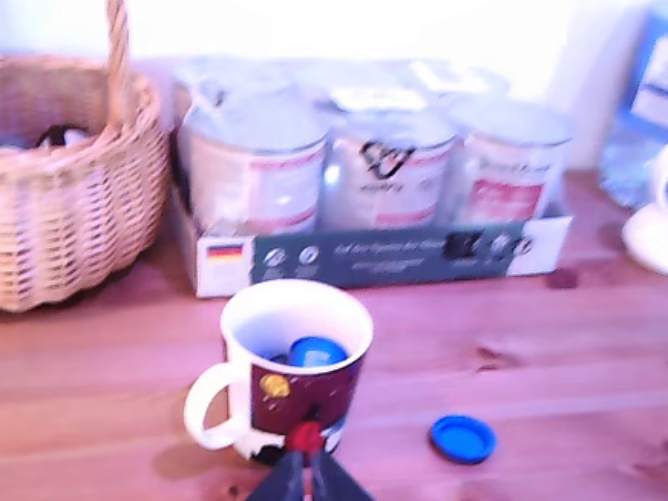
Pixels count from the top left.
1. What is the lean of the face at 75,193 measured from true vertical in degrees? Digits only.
4
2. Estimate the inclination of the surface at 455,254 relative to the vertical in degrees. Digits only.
2
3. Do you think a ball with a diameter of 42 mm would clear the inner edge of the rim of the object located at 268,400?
yep
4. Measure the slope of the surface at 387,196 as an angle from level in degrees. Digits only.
89
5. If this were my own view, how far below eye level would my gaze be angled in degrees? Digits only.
30
